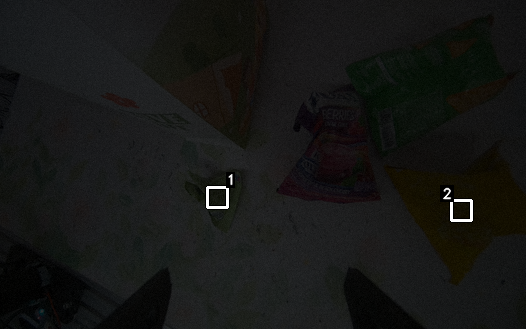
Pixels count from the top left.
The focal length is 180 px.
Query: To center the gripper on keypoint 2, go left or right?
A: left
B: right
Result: B: right
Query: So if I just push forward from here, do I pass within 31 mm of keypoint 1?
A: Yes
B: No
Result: B: No
